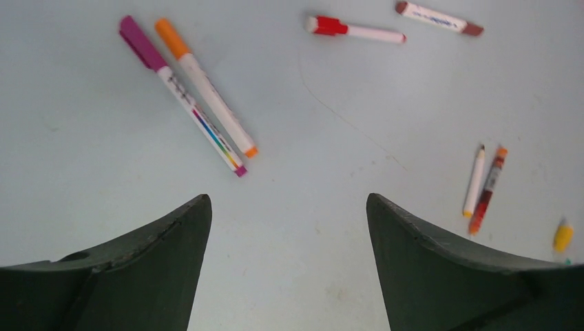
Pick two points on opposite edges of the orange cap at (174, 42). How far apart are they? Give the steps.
Physical span ≈ 3.0 cm
Edge pixels: (158, 20), (183, 55)
Span in pixels = √((183 - 158)² + (55 - 20)²) = 43 px
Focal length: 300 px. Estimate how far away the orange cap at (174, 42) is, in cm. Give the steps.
Depth = focal length × physical span / span in pixels = 300 × 3.0 / 43 = 20.9 cm
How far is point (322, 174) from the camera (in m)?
0.274
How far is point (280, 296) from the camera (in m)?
0.256
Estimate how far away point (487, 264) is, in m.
0.065
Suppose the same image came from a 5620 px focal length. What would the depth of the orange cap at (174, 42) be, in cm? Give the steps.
Depth = focal length × physical span / span in pixels = 5620 × 3.0 / 43 = 392.1 cm
